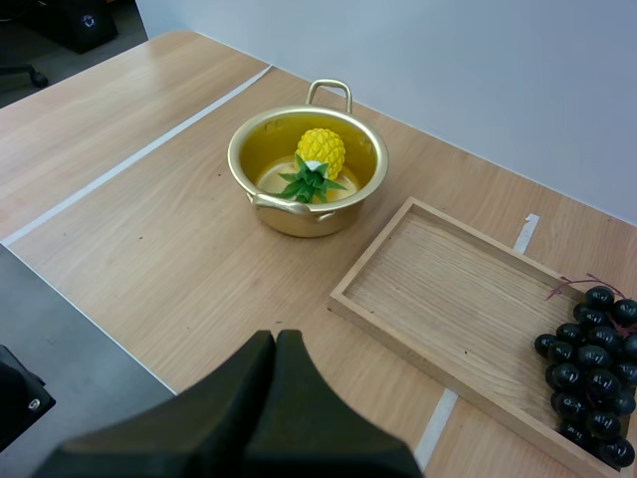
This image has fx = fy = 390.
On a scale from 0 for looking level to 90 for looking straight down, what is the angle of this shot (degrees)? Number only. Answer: 53
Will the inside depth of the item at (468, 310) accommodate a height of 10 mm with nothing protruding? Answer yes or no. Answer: yes
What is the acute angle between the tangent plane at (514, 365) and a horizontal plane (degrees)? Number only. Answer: 1
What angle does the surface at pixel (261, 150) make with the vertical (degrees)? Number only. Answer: 14
